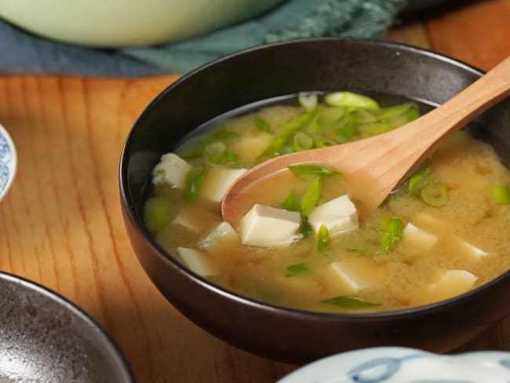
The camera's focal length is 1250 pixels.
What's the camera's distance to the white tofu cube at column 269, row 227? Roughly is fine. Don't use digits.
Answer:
Thirty-six centimetres
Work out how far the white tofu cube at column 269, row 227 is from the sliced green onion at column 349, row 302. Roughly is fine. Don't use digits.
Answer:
Three centimetres
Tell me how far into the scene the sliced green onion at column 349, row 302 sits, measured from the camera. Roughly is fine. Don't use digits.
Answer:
Thirty-four centimetres
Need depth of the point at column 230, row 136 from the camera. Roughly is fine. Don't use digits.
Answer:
Forty-one centimetres
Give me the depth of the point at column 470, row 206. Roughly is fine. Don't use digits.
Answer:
Thirty-eight centimetres
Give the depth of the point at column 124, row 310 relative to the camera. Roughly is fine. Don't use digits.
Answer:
Thirty-seven centimetres
